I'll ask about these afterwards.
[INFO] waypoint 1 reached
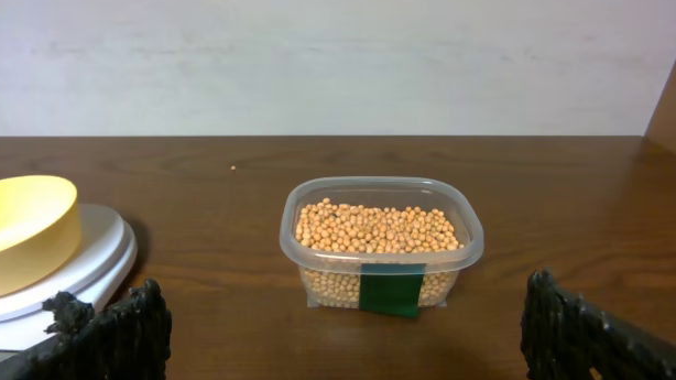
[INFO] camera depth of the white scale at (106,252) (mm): 307
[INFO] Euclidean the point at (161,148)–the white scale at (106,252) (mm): 307
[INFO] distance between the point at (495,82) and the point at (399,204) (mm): 367
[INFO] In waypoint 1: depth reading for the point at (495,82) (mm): 584
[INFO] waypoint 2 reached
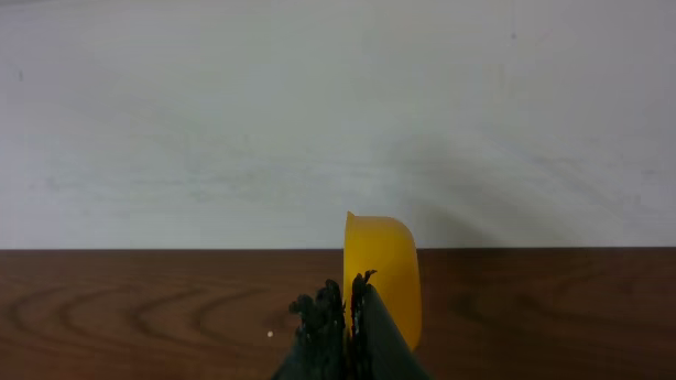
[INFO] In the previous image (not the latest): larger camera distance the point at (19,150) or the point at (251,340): point at (19,150)
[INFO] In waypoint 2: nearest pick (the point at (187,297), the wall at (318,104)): wall at (318,104)
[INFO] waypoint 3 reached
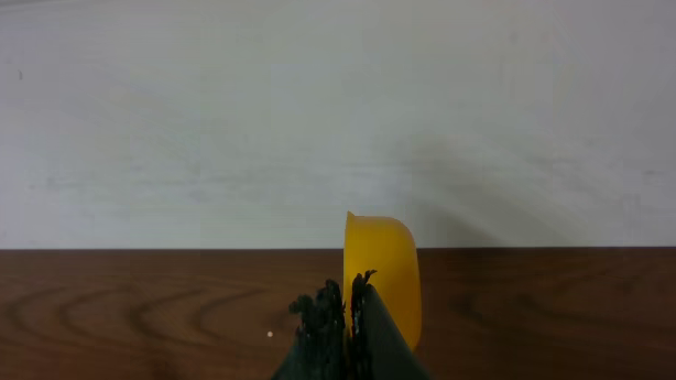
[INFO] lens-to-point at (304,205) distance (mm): 454
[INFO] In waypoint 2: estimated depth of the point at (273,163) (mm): 407
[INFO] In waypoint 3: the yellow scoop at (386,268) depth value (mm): 124
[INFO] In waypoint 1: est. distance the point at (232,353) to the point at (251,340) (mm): 16
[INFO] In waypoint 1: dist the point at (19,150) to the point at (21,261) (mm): 455
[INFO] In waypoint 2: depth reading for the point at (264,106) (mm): 355
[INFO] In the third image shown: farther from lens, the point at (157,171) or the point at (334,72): point at (157,171)
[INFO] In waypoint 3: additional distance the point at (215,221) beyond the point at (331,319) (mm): 410
